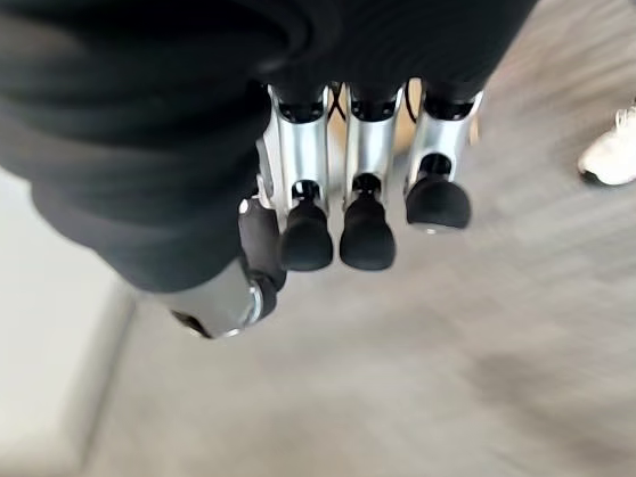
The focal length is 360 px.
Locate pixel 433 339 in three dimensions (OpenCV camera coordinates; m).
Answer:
(0.209, 0.185, 0.641)

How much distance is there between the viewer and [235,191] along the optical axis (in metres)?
0.085

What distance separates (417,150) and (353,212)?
1.32 inches

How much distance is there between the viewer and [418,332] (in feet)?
2.169

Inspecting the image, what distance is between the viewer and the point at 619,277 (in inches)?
21.67

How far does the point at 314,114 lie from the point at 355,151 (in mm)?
27

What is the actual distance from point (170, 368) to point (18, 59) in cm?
105.7

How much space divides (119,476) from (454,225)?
3.552 ft

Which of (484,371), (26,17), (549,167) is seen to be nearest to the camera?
(26,17)

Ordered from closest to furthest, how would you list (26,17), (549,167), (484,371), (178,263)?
(26,17) < (178,263) < (484,371) < (549,167)

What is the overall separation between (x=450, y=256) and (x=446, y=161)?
64.1 centimetres

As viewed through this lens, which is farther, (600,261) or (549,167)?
(549,167)

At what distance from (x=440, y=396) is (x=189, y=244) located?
0.601m

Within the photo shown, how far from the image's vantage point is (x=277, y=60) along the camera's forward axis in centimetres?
6.4

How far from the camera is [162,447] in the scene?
2.739 ft

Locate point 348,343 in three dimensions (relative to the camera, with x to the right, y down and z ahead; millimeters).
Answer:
(62, 218, 732)

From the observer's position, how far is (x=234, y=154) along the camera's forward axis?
0.074 m

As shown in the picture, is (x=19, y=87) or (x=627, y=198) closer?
(x=19, y=87)

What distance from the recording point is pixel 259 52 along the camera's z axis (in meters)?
0.064

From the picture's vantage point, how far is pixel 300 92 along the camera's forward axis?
0.093 metres

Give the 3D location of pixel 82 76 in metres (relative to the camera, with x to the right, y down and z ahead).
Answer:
(-0.034, -0.023, 0.053)

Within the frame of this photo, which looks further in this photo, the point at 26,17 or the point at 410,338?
the point at 410,338

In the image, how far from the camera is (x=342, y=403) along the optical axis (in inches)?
26.17
